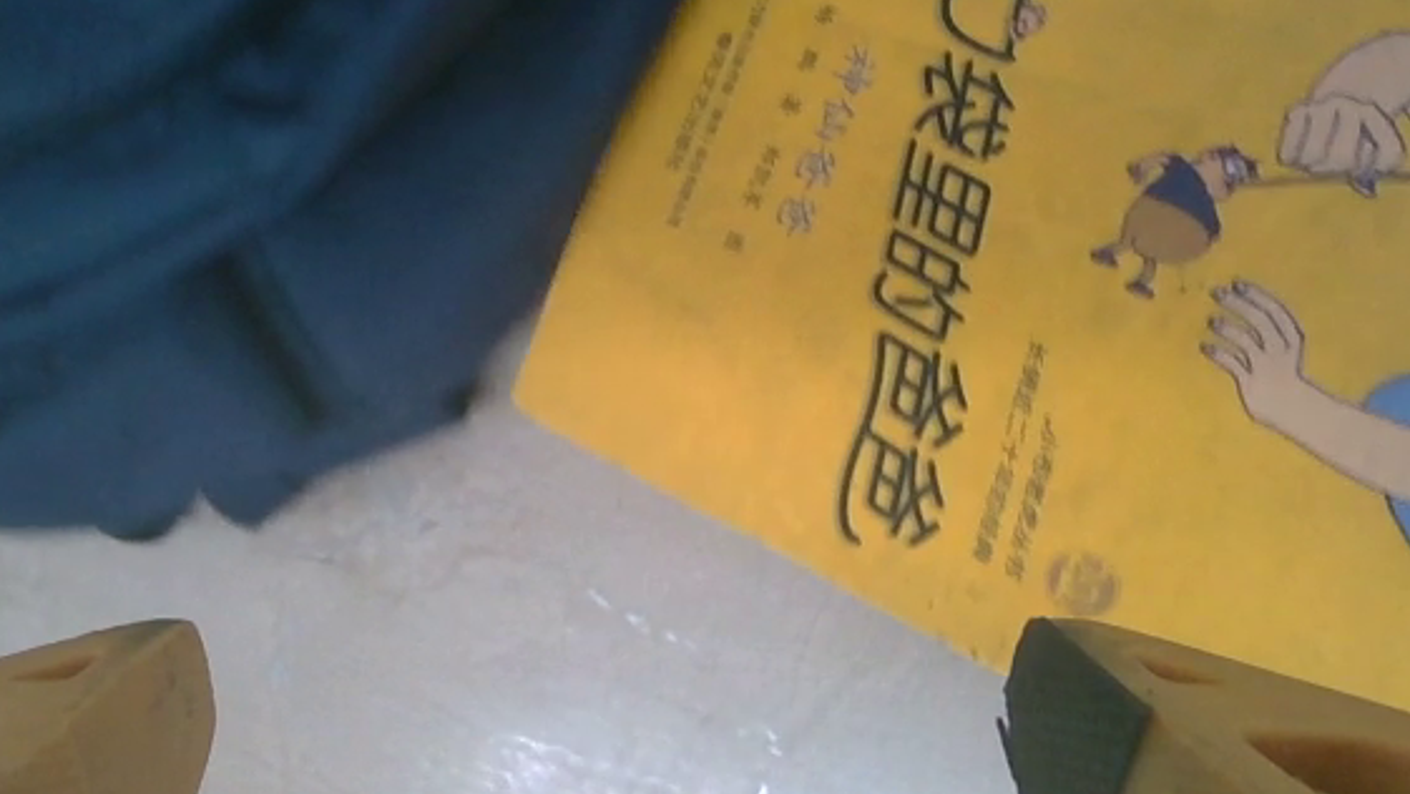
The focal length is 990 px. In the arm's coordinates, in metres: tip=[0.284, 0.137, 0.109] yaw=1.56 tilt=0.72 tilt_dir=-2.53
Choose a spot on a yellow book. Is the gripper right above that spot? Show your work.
Yellow book: at (991, 214)
Going straight down, the gripper lands at: (835, 554)
Offset right in the picture ≈ 0.026 m
Offset up in the picture ≈ 0.055 m
Picture right, in the arm's axes = (cos(yaw), sin(yaw)) = (cos(1.56), sin(1.56)) = (0.011, 1.000)
Picture up, in the arm's axes = (-sin(yaw), cos(yaw)) = (-1.000, 0.011)
Move = offset right × picture right + offset up × picture up = 0.026 × (0.011, 1.000) + 0.055 × (-1.000, 0.011) = (-0.055, 0.027) m
Target = tip + move = (0.284, 0.137) + (-0.055, 0.027) = (0.229, 0.164) m
Length of the move = √((-0.055)² + 0.027²) = 0.061 m
Lined up (within 0.02 m)? 0.061 ≥ 0.02, so no
